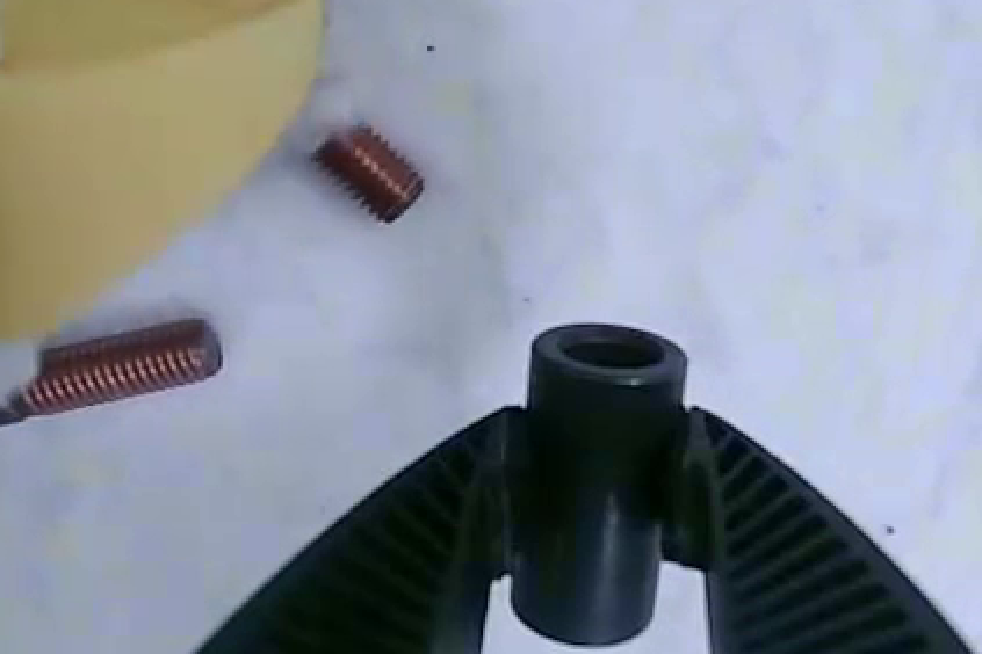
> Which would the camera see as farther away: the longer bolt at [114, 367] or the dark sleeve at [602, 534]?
the longer bolt
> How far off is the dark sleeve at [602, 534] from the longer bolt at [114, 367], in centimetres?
7.7 centimetres
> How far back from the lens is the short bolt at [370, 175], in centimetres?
14.8 centimetres
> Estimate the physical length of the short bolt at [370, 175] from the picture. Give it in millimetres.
14 millimetres
